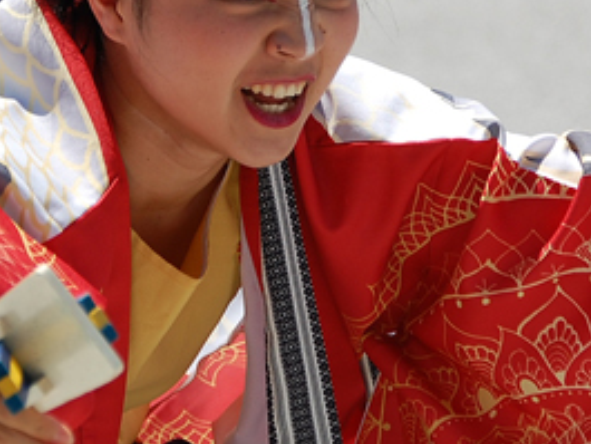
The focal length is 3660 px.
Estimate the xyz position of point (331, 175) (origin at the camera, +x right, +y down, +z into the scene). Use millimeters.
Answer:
(35, -46, 3625)

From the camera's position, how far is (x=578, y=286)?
3.59 metres

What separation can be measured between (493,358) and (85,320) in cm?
111

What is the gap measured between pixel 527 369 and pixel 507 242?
13cm

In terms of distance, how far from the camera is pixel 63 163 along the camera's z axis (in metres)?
3.16

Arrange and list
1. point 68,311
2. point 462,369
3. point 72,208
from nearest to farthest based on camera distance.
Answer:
point 68,311
point 72,208
point 462,369

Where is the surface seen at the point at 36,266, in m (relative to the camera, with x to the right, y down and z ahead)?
(-0.21, 0.04, 2.92)

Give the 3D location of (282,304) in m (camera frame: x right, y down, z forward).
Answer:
(-0.01, 0.08, 3.57)

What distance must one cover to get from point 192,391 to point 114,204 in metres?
0.88

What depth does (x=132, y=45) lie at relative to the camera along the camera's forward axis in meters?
3.33

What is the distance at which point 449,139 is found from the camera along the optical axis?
3.61 m

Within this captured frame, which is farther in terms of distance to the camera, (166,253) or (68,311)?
(166,253)

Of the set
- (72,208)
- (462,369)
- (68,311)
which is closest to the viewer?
(68,311)

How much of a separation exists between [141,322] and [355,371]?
0.28 meters

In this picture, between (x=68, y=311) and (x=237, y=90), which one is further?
(x=237, y=90)

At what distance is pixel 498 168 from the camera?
363 cm

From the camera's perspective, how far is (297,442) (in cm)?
359

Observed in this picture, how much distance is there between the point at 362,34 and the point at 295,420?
7075mm

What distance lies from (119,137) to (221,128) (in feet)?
0.58

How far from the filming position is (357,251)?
3.62 metres

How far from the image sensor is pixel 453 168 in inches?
143

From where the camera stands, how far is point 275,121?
10.9ft

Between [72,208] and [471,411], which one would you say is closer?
[72,208]
